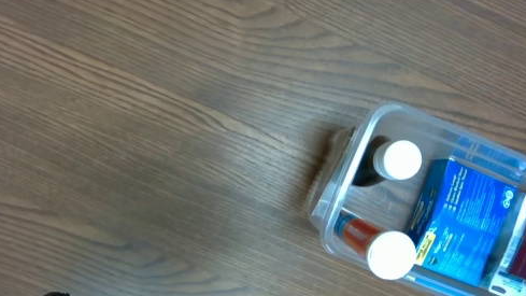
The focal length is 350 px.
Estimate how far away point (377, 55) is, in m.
0.369
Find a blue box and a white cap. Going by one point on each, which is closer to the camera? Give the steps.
Blue box: at (467, 199), depth ≈ 34.9 cm
White cap: at (398, 159), depth ≈ 25.9 cm
Comparison: 25.9 < 34.9
Closer: white cap
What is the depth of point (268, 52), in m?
0.361
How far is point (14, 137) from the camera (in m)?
0.351
